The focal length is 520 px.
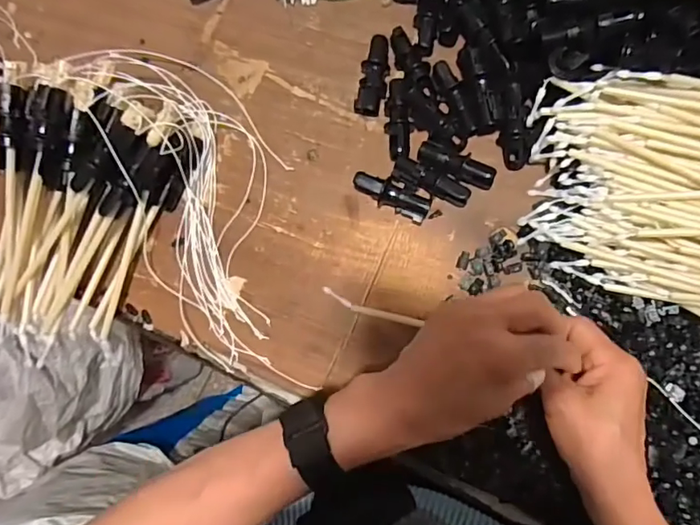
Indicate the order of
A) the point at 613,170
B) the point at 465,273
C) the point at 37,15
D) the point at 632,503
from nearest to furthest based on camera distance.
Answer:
1. the point at 632,503
2. the point at 613,170
3. the point at 465,273
4. the point at 37,15

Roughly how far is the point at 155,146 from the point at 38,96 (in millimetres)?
86

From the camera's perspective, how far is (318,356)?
0.433 meters

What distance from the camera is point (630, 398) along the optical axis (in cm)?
29.4

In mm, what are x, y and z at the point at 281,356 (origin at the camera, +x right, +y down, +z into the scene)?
(-55, 78, 435)

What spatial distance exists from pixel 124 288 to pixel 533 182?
35.4 centimetres

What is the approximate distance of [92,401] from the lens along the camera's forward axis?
76.7cm

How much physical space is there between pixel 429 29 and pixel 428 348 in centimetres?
29.7

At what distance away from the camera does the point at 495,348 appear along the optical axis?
273 mm

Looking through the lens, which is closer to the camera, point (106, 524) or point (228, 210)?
point (106, 524)

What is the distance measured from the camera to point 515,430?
39.4 centimetres

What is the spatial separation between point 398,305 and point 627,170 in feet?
0.668

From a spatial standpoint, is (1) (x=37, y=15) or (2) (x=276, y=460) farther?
(1) (x=37, y=15)

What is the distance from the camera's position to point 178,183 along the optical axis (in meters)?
0.461

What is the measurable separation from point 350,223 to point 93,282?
218 mm

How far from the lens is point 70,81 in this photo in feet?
1.387

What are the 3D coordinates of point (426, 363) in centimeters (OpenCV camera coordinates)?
(4.3, 5.7, 28.7)

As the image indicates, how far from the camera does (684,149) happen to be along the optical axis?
1.155 ft

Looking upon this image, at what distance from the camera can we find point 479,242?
425mm

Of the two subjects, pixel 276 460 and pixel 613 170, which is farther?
pixel 613 170

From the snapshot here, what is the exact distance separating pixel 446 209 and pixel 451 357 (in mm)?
185

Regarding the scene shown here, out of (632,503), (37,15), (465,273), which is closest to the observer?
(632,503)

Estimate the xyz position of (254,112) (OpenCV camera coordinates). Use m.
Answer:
(-0.083, -0.133, 0.477)
